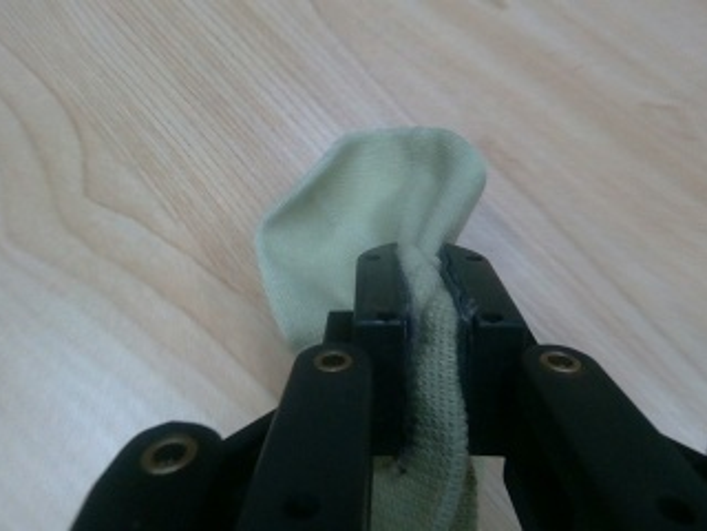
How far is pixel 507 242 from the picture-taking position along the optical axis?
147 mm

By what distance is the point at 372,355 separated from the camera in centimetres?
7.8

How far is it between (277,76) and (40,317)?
0.107 m

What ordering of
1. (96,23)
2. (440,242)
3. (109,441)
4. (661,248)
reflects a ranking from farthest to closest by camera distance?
(96,23)
(661,248)
(109,441)
(440,242)

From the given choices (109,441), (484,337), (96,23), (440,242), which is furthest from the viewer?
(96,23)

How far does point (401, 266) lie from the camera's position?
0.096m

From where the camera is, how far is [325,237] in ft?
0.385

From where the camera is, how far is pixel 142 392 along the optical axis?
0.431 ft

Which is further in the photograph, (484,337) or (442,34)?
(442,34)

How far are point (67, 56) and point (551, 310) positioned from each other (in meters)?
0.184

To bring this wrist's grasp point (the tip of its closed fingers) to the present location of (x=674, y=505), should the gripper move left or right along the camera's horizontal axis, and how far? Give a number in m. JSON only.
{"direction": "right", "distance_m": 0.019}

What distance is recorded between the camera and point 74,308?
0.458 feet

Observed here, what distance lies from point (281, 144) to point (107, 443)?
101 mm

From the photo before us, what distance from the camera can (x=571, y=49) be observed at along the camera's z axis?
176 mm

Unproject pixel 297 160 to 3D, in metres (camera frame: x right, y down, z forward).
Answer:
(-0.018, -0.034, 0.157)

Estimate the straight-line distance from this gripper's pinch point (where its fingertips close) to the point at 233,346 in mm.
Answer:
55

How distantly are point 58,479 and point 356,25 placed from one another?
17.2 cm

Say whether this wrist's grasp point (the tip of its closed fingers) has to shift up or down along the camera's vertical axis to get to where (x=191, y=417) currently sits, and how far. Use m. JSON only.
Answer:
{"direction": "down", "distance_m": 0.034}

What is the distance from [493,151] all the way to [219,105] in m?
0.094

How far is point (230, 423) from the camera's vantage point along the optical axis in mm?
128

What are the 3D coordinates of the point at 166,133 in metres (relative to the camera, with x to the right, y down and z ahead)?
(-0.062, -0.044, 0.161)

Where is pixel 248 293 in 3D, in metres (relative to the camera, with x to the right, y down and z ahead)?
(-0.030, 0.008, 0.141)

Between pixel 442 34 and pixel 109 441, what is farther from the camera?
pixel 442 34

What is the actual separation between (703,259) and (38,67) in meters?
0.231

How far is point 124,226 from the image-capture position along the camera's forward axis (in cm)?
14.9

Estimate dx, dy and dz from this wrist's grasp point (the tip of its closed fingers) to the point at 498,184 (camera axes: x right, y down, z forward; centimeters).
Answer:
(3.4, -3.3, 4.3)
